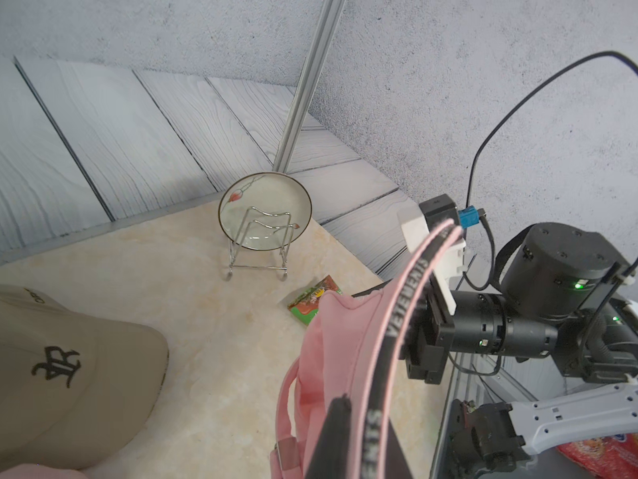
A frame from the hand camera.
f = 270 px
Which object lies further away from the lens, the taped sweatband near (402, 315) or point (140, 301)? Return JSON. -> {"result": "point (140, 301)"}
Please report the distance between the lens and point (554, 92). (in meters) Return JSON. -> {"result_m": 0.465}
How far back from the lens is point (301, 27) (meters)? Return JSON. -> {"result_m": 0.615}
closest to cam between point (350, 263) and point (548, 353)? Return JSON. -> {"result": "point (548, 353)"}
